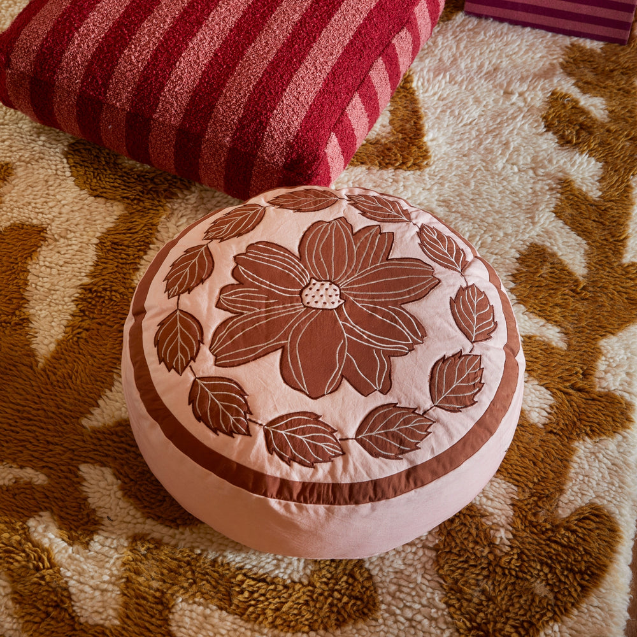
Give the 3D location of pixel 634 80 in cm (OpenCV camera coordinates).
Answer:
(80, -60, 160)

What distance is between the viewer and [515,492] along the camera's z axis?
3.58ft

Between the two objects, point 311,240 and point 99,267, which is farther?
point 99,267

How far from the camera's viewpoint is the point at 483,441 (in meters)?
0.84

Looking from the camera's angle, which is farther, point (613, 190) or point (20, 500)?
point (613, 190)

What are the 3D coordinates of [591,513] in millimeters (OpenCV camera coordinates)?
(460, 328, 1067)

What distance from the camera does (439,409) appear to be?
0.81m

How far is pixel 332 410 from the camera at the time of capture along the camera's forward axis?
80 centimetres

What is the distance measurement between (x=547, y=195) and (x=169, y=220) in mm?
837

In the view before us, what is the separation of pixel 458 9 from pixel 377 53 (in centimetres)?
69

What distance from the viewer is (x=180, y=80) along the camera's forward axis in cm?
111

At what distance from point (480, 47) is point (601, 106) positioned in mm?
338

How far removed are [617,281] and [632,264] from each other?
0.06 m

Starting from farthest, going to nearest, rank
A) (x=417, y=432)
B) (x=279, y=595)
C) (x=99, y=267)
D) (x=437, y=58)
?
(x=437, y=58) > (x=99, y=267) > (x=279, y=595) > (x=417, y=432)

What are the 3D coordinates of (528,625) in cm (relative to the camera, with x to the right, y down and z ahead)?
(32, 47, 97)

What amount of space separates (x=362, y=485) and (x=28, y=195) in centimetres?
102

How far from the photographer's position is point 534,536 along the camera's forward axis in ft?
3.44

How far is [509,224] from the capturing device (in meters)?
1.38

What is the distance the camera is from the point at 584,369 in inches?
48.0

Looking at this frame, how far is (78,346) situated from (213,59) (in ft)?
1.91

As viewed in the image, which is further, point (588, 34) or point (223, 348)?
point (588, 34)

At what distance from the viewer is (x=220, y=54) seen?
112 cm

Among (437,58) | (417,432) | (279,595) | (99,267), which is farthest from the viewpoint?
(437,58)
